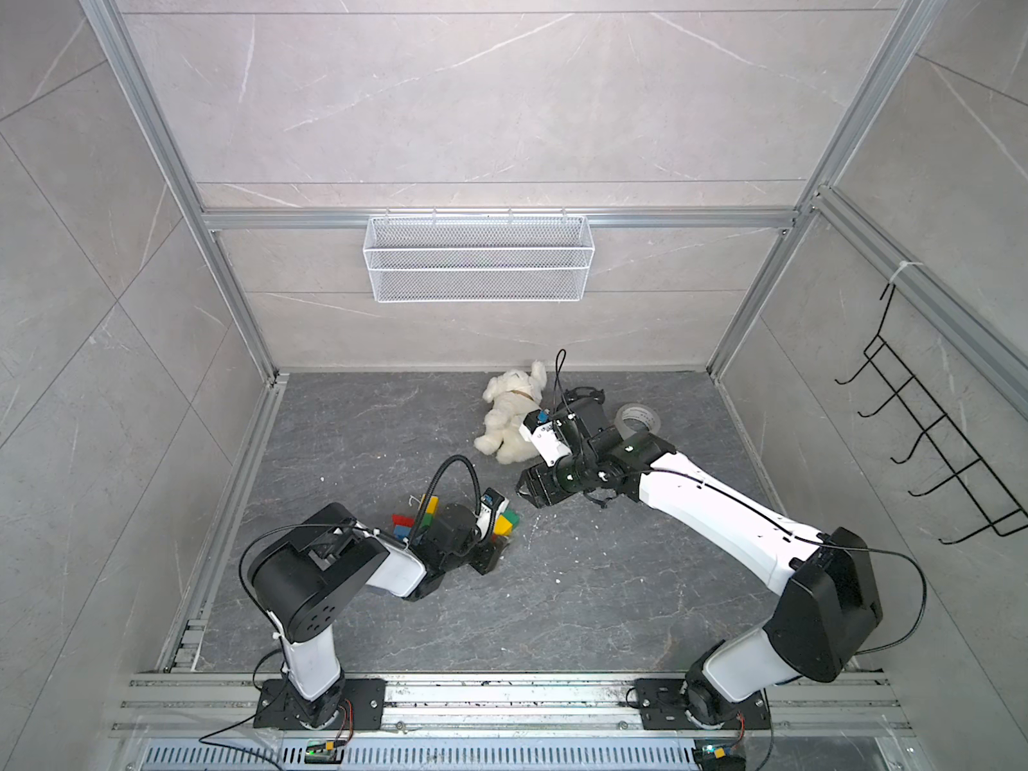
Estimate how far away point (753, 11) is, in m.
0.702
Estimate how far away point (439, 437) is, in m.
1.092
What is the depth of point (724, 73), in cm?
76.0
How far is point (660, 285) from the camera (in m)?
1.078
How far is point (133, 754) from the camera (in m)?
0.721
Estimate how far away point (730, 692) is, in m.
0.619
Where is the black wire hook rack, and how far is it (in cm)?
(1005, 516), 58.8 cm
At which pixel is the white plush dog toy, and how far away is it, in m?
(510, 392), 1.072 m
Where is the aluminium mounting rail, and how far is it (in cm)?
(801, 705), 76.3 cm
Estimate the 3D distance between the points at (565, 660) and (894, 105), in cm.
106.0
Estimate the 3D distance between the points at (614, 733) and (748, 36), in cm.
110.9
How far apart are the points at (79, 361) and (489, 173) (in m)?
0.735
